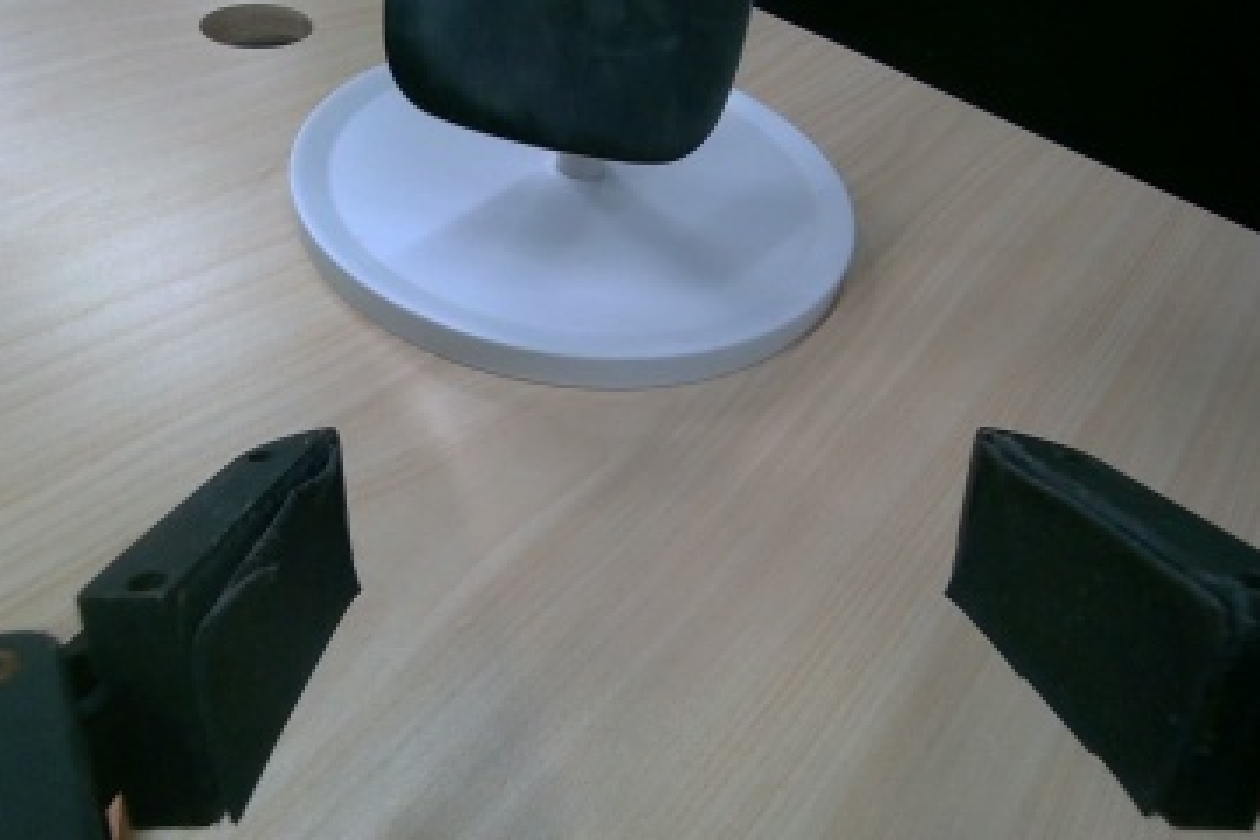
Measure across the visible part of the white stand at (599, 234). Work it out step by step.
Physical size ≈ 18.9 cm
Opposite edges: (298, 214), (850, 252)
Size in pixels = √((850 - 298)² + (252 - 214)²) = 553 px
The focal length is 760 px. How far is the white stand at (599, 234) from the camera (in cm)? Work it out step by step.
Depth = focal length · physical size / size in pixels = 760 · 18.9 / 553 = 26.0 cm
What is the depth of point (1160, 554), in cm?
6.7
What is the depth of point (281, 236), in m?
0.256
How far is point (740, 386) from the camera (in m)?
0.234
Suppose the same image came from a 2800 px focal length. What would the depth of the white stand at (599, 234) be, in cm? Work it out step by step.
Depth = focal length · physical size / size in pixels = 2800 · 18.9 / 553 = 95.7 cm
